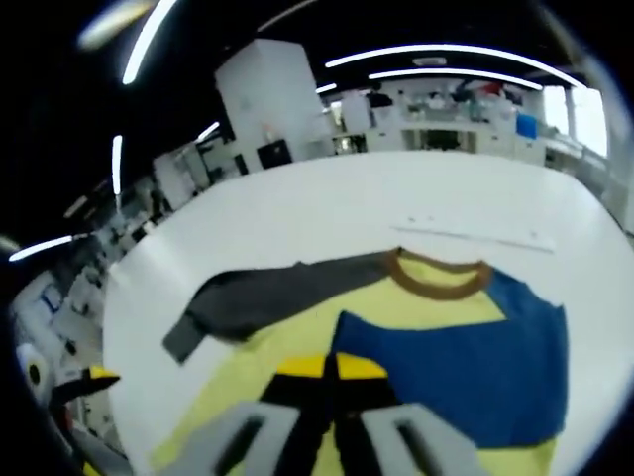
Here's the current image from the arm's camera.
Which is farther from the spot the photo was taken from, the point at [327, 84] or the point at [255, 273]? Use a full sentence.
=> Seen from the camera, of the point at [327, 84] and the point at [255, 273] the further one is the point at [327, 84].
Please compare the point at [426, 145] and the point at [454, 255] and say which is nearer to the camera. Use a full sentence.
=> Between the point at [426, 145] and the point at [454, 255], the one more in the foreground is the point at [454, 255].
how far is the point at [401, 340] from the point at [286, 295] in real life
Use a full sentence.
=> distance from the point at [286, 295] to the point at [401, 340] is roughly 15.7cm
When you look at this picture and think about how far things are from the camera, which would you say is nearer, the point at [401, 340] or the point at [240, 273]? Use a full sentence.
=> Comparing how far the point at [401, 340] and the point at [240, 273] are from the camera, the nearer is the point at [401, 340].
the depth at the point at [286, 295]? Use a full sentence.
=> The camera depth at the point at [286, 295] is 27.0cm.
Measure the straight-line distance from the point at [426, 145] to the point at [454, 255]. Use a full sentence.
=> The Euclidean distance from the point at [426, 145] to the point at [454, 255] measures 305.8cm.
